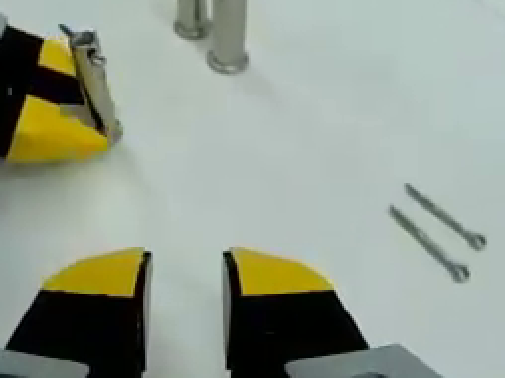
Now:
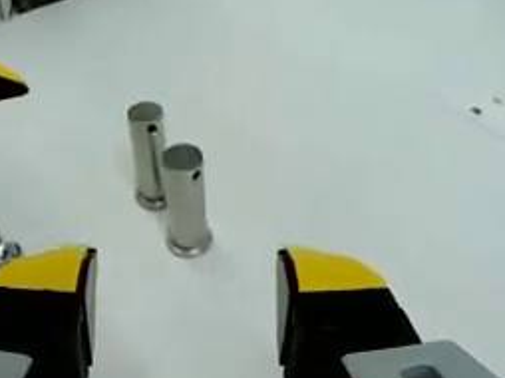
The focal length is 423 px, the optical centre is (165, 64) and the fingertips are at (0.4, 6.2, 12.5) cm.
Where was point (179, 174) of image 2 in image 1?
out of view
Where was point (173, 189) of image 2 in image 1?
[216, 5]
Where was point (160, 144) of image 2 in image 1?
out of view
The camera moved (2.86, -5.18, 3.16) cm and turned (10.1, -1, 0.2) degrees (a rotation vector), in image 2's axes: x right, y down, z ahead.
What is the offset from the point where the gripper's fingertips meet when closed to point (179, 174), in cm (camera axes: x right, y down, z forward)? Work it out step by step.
Same point in image 1: out of view, so can't triangulate
Depth ≈ 18.1 cm
Right of the camera = (x - centre x) × depth / focal length = (179 - 165) × 18.1 / 423 = 0.6 cm
Down from the camera = (y - centre y) × depth / focal length = (174 - 64) × 18.1 / 423 = 4.7 cm
From the fingertips = (right, down, depth) - fingertips = (0.6, 4.7, 18.1) - (0.4, 6.2, 12.5) = (0.2, -1.5, 5.6) cm
Between the fingers? no
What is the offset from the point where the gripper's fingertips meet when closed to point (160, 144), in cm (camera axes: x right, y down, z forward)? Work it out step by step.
Same point in image 1: out of view, so can't triangulate
Depth ≈ 22.3 cm
Right of the camera = (x - centre x) × depth / focal length = (160 - 165) × 22.3 / 423 = -0.3 cm
Down from the camera = (y - centre y) × depth / focal length = (144 - 64) × 22.3 / 423 = 4.2 cm
From the fingertips = (right, down, depth) - fingertips = (-0.3, 4.2, 22.3) - (0.4, 6.2, 12.5) = (-0.7, -2.0, 9.8) cm
Between the fingers? no
